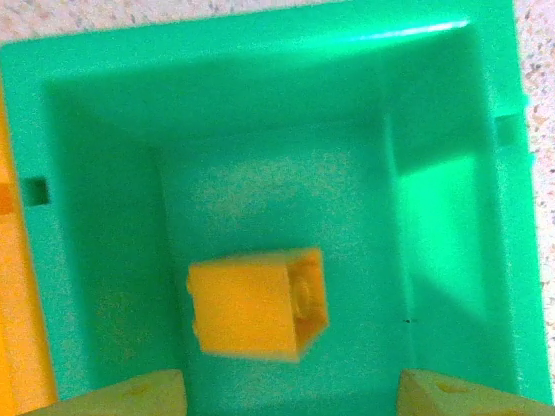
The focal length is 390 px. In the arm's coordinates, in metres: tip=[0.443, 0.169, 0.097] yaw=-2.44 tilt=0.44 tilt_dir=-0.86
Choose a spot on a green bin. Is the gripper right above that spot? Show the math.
Green bin: at (414, 30)
Where the gripper would land: (291, 359)
Gap right in the picture ≈ 0.029 m
Gap up in the picture ≈ 0.083 m
Picture right, in the arm's axes = (cos(yaw), sin(yaw)) = (cos(-2.44), sin(-2.44)) = (-0.764, -0.645)
Picture up, in the arm's axes = (-sin(yaw), cos(yaw)) = (0.645, -0.764)
Move = gap right · picture right + gap up · picture up = 0.029 · (-0.764, -0.645) + 0.083 · (0.645, -0.764) = (0.031, -0.082) m
Target = tip + move = (0.443, 0.169) + (0.031, -0.082) = (0.474, 0.087) m
Distance to move = √(0.031² + (-0.082)²) = 0.088 m
Lined up (within 0.02 m)? 0.088 ≥ 0.02, so no
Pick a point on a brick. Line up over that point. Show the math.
Brick: at (255, 305)
Where the gripper would land: (291, 359)
Gap right in the picture ≈ -0.011 m
Gap up in the picture ≈ 0.015 m
Picture right, in the arm's axes = (cos(yaw), sin(yaw)) = (cos(-2.44), sin(-2.44)) = (-0.764, -0.645)
Picture up, in the arm's axes = (-sin(yaw), cos(yaw)) = (0.645, -0.764)
Move = gap right · picture right + gap up · picture up = -0.011 · (-0.764, -0.645) + 0.015 · (0.645, -0.764) = (0.018, -0.004) m
Target = tip + move = (0.443, 0.169) + (0.018, -0.004) = (0.461, 0.165) m
Distance to move = √(0.018² + (-0.004)²) = 0.018 m
Lined up already (within 0.02 m)? 0.018 < 0.02, so yes
